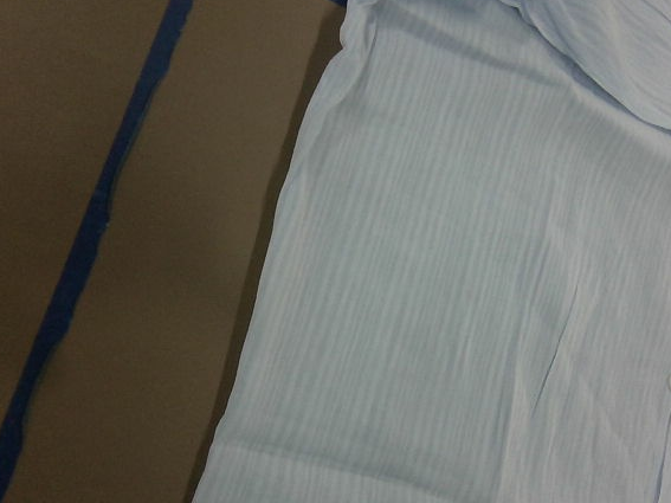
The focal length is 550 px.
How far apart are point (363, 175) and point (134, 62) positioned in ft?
0.374

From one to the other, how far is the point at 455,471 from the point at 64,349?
18.6 centimetres

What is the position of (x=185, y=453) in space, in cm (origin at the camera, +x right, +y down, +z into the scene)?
(-6.2, 8.4, 22.8)

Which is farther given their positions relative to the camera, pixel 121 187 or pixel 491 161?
pixel 491 161

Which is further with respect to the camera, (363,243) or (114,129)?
(363,243)

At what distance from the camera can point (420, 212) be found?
0.911 feet

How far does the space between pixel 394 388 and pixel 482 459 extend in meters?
0.060

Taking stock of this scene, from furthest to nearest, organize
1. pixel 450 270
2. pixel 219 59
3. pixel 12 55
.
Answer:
pixel 450 270
pixel 219 59
pixel 12 55

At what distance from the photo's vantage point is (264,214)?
251 millimetres

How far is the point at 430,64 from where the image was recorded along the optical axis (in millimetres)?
290

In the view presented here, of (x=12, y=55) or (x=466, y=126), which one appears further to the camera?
(x=466, y=126)

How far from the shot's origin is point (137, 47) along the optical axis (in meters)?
0.240

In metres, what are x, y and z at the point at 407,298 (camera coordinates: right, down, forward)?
(0.035, 0.023, 0.270)

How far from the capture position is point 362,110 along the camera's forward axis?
273mm

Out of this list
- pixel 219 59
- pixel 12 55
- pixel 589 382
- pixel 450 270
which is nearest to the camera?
pixel 12 55

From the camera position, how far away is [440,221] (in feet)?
0.922

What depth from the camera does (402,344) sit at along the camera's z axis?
26.6 centimetres

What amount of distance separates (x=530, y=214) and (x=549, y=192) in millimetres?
19

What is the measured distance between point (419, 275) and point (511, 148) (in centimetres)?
9.2

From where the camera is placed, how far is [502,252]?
292 mm

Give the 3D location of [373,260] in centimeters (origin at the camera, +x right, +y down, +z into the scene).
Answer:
(1.8, 0.5, 26.6)

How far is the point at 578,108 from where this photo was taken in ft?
1.053
